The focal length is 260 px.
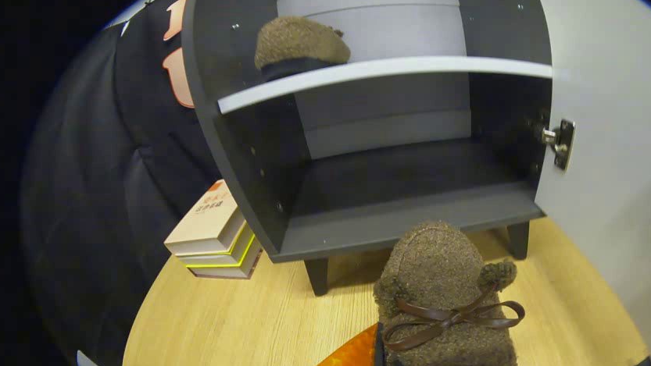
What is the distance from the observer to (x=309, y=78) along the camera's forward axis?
0.193 meters

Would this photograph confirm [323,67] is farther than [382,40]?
No

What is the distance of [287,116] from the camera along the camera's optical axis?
42.0 cm

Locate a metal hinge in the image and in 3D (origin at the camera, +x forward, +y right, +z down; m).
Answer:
[561,142], at (0.168, 0.220, -0.060)

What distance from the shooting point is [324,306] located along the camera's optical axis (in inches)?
12.87

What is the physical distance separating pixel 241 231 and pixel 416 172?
322 millimetres

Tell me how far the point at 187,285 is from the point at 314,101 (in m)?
0.501

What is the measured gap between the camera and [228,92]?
23.3 centimetres

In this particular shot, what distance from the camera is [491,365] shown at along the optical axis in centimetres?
6.1

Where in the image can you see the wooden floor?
(230,329)

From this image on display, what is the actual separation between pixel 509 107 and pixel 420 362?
37.2cm

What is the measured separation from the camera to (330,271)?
1.285 feet

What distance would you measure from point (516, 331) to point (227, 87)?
449 millimetres

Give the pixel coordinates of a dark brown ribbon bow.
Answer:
[455,319]

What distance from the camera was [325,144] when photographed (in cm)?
51.3

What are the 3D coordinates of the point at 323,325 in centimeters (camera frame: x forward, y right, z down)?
(29.3, -1.2, 21.5)

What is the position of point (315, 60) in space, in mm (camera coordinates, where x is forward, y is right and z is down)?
(229, -18, -140)

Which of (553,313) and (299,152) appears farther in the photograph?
(299,152)

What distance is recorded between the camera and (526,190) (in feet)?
0.862

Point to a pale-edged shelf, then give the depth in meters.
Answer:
(387, 69), 0.180 meters

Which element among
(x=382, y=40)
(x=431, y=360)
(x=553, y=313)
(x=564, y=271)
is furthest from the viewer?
(x=382, y=40)

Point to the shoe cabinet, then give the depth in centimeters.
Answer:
[380,165], 43.3 centimeters
